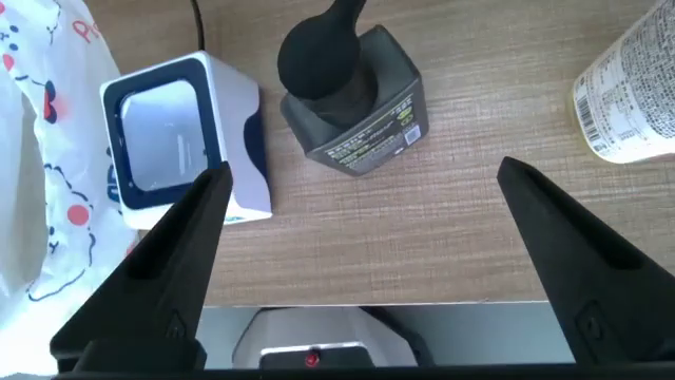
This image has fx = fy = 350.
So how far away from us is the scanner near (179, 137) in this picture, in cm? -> It's 24.8 cm away.
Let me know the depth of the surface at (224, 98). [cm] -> Roughly 23.8 cm from the viewpoint.
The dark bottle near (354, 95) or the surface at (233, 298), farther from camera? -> The surface at (233, 298) is farther.
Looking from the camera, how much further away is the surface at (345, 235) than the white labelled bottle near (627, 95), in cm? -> 10.8 cm behind.
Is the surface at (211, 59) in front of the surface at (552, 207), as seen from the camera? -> No.
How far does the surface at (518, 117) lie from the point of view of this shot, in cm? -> 23.2 cm or so.
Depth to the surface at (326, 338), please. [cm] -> The camera is 77.6 cm from the surface at (326, 338).
